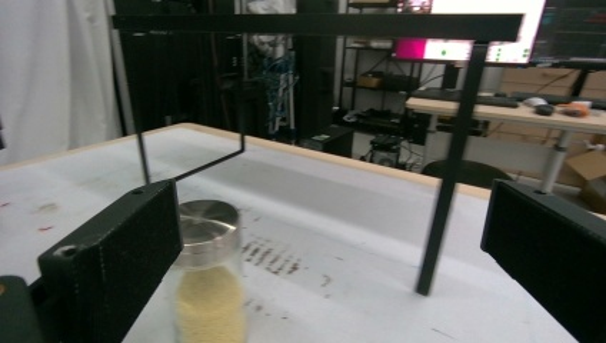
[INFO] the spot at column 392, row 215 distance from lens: 15.2 inches
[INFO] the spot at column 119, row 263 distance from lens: 2.5 inches
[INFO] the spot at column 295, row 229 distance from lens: 13.8 inches
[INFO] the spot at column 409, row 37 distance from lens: 8.1 inches
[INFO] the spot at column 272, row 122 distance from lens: 98.2 inches
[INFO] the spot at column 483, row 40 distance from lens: 7.4 inches
